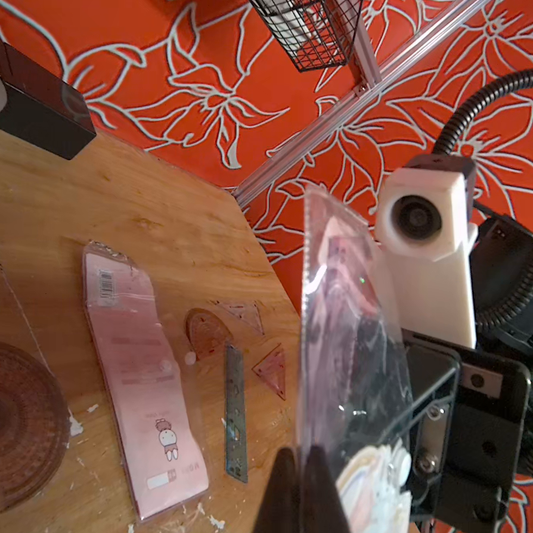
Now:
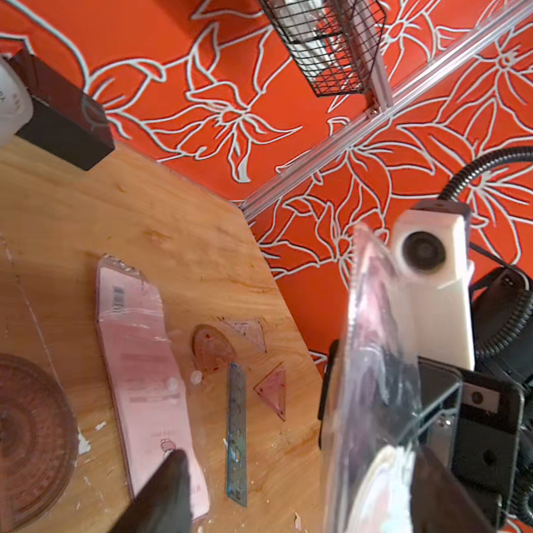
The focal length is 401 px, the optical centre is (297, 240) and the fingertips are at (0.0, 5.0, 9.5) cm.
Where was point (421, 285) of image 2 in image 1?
[414, 259]
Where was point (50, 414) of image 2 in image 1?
[39, 397]
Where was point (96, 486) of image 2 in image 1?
[90, 466]
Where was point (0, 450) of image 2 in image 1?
out of view
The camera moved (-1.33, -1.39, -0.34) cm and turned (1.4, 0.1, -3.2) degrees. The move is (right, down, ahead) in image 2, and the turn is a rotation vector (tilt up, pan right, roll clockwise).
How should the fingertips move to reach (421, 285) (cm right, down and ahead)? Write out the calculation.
In image 1: (414, 259)
Lens distortion: small, but non-square pixels can throw off triangulation
Estimated depth ≈ 20.6 cm
Right of the camera = (x - centre x) * depth / focal length = (421 - 297) * 20.6 / 401 = 6.4 cm
Down from the camera = (y - centre y) * depth / focal length = (285 - 240) * 20.6 / 401 = 2.3 cm
Offset = (right, down, depth) - fingertips = (6.4, 2.3, 20.6) - (0.0, 5.0, 9.5) = (6.4, -2.7, 11.1) cm
Between the fingers? no
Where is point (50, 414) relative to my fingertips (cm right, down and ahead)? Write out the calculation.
In image 1: (39, 397)
Lens distortion: small
Corrected for the turn = (39, 397) rotated by (-1.4, -0.1, 3.2) degrees = (27, 394)
Parallax in x = 27 - 50 = -23 px
Pixels from centre = 27 - 297 = -270 px
Depth = (focal length * move right - pixels from centre * move ahead) / parallax = (401 * (-1.33) - (-270) * (-0.34)) / (-23) = (-533.33 - 91.8) / (-23) = -625.13 / (-23) = 27.2 cm
Right of the camera ≈ -16.8 cm
Down from the camera ≈ 11.1 cm
Offset = (right, down, depth) - fingertips = (-16.8, 11.1, 27.2) - (0.0, 5.0, 9.5) = (-16.8, 6.1, 17.7) cm
Between the fingers? no
